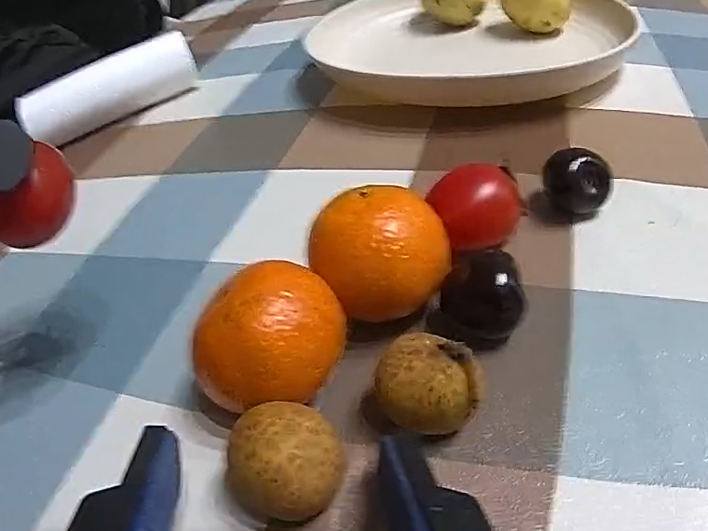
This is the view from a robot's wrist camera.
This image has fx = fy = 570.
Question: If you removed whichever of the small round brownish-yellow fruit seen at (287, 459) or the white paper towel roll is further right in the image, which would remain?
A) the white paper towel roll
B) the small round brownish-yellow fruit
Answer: A

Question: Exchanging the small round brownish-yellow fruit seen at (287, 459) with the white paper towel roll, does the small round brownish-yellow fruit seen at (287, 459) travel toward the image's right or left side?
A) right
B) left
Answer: B

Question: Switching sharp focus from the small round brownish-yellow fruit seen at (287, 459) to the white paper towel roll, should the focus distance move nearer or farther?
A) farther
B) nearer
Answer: A

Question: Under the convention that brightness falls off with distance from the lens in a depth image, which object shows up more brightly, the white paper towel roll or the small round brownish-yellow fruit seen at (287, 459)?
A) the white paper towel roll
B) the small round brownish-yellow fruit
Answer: B

